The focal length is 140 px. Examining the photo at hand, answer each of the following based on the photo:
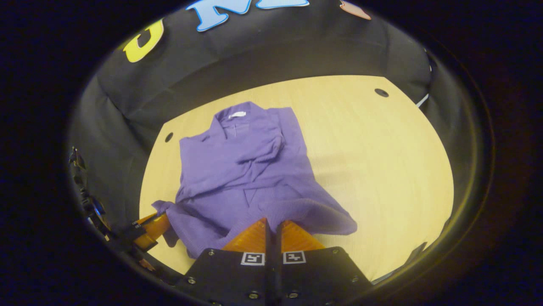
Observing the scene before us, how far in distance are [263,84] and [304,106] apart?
0.235 m

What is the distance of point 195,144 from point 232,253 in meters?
0.358

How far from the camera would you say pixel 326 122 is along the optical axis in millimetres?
310

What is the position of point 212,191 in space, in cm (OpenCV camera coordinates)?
(-13.2, 8.7, 27.3)

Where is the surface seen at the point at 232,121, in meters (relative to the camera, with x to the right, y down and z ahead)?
(-0.122, -0.121, 0.395)

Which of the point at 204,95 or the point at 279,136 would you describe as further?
the point at 204,95

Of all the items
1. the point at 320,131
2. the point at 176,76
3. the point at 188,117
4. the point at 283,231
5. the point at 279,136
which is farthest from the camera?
the point at 188,117

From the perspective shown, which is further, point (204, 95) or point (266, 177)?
point (204, 95)

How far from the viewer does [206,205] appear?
25.9 cm

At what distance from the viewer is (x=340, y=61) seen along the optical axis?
0.348 meters

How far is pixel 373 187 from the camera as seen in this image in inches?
7.88

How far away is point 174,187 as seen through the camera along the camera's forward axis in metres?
0.332

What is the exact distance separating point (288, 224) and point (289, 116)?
257 mm

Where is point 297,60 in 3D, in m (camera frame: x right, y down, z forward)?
(0.089, -0.384, 0.362)

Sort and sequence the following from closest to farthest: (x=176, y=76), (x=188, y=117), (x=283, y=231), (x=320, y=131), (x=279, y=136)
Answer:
(x=283, y=231)
(x=279, y=136)
(x=320, y=131)
(x=176, y=76)
(x=188, y=117)

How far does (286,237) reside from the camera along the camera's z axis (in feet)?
0.311

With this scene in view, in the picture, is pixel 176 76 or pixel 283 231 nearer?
pixel 283 231

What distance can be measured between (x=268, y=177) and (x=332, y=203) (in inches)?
5.10

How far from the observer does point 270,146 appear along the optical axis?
0.246 metres

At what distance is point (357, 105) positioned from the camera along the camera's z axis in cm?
31.2

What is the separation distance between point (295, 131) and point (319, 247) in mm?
250

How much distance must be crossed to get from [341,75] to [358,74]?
0.087m

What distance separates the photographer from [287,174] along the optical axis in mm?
248
